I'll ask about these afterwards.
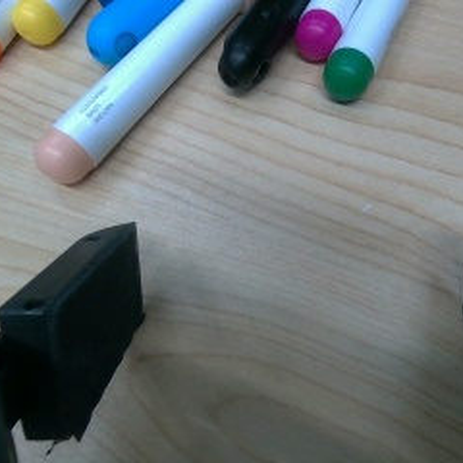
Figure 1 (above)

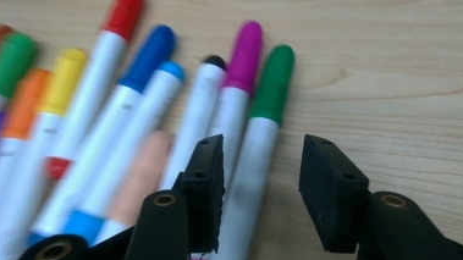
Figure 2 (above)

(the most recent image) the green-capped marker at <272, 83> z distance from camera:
13cm
